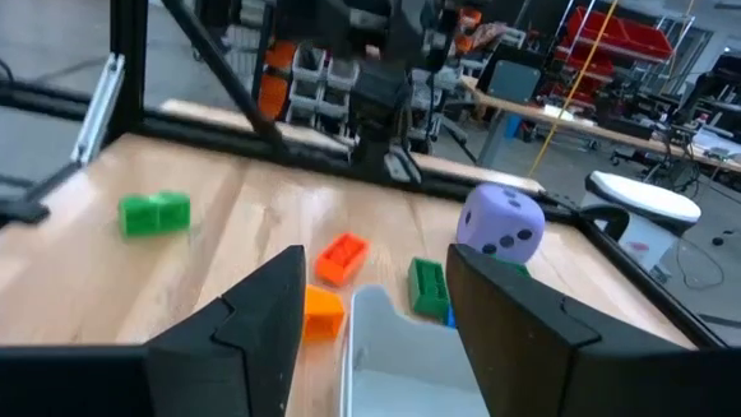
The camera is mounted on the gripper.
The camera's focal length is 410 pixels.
Q1. Which border of the image, right or left, is nearer to the purple die at (501, 226)?
Options: right | left
A1. right

Q2. Which way must the camera pan, right or left, for the purple die at (501, 226) to arrive at the middle of the frame?
Options: right | left
A2. right

